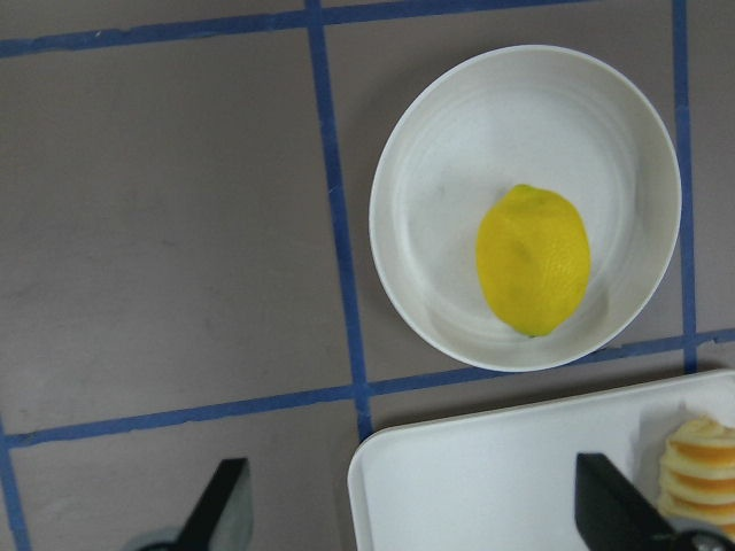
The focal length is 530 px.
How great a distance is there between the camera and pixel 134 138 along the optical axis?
0.323 meters

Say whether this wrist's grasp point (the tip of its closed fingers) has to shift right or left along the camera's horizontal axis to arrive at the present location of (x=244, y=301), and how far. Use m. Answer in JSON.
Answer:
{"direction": "left", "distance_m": 0.093}

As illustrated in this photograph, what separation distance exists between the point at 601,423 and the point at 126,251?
34.3 centimetres

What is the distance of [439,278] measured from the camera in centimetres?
35.2

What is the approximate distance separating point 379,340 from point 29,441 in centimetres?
24.0

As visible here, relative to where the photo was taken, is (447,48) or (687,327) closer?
(447,48)

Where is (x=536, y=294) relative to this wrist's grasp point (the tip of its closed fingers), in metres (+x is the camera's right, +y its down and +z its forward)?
(0.080, -0.047, 0.135)

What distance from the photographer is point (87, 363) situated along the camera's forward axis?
1.128 ft

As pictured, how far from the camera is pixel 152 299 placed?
0.341 m

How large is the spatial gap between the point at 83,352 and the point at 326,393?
15.9 centimetres

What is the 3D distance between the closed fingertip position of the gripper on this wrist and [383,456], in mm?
222

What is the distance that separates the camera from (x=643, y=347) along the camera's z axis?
0.379 metres

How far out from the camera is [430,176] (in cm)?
34.0

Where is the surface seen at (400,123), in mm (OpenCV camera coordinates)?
(18, -88, 309)

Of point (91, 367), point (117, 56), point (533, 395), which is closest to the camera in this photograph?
point (117, 56)

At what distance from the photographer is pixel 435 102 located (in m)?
0.319

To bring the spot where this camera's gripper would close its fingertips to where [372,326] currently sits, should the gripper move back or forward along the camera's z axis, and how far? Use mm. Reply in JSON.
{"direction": "forward", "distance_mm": 198}

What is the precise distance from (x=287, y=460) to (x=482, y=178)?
0.231 meters

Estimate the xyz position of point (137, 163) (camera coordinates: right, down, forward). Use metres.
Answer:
(-0.142, -0.068, 0.326)

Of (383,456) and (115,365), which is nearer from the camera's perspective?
(115,365)

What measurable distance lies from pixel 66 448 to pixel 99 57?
0.818 ft

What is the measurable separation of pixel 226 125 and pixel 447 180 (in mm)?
141

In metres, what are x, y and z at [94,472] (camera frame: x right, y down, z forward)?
(-0.184, 0.132, 0.357)

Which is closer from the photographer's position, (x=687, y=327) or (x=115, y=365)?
(x=115, y=365)

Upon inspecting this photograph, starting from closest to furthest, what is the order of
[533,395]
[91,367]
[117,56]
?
[117,56] → [91,367] → [533,395]

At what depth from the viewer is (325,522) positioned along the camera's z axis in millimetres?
378

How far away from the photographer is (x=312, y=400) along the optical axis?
1.189ft
